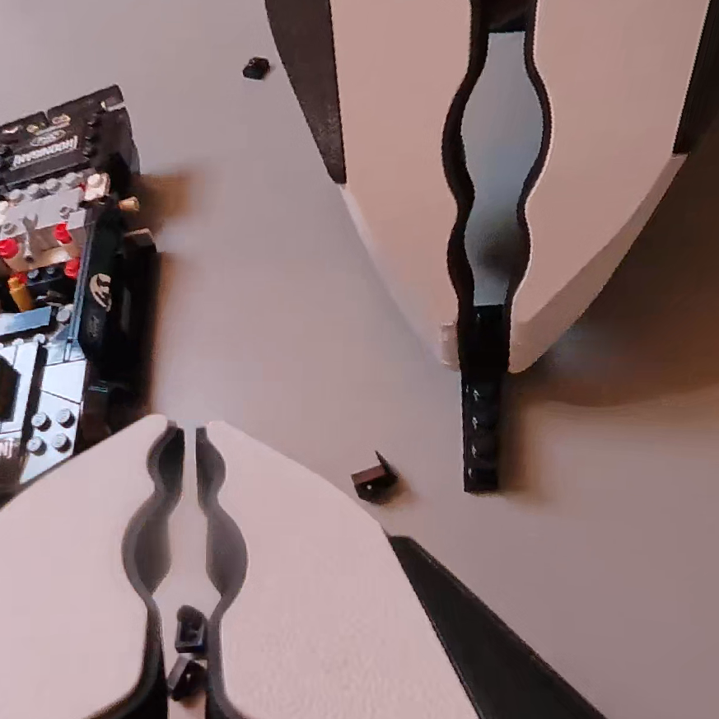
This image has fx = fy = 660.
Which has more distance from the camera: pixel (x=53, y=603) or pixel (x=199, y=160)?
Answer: Of pixel (x=199, y=160) and pixel (x=53, y=603), the one sitting further away is pixel (x=199, y=160).
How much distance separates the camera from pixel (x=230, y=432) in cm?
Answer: Pixel (x=230, y=432) is at a depth of 11.7 cm.
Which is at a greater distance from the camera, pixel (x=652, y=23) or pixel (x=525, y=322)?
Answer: Given pixel (x=652, y=23) and pixel (x=525, y=322), the farther one from the lens is pixel (x=525, y=322).
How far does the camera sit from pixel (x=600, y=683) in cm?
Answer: Pixel (x=600, y=683) has a depth from the camera of 14.7 cm.
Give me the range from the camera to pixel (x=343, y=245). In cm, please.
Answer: The distance between the lens and pixel (x=343, y=245) is 23.0 cm.
